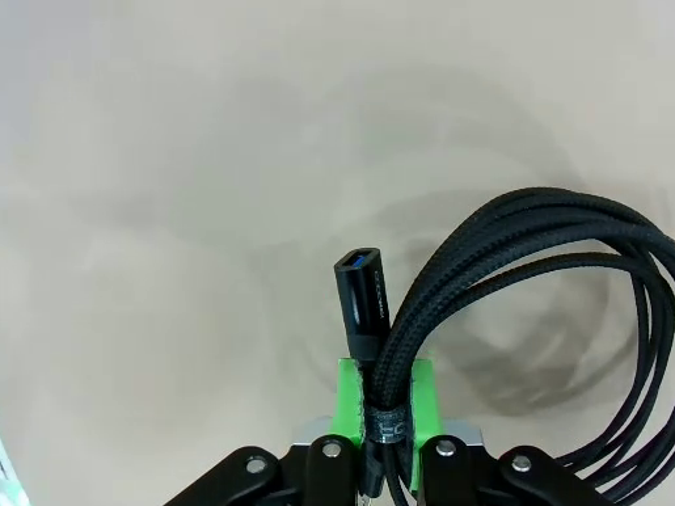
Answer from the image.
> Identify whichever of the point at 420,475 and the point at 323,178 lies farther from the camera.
The point at 323,178.
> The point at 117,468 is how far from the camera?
9.0 inches.
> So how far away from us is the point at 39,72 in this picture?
7.1 inches.
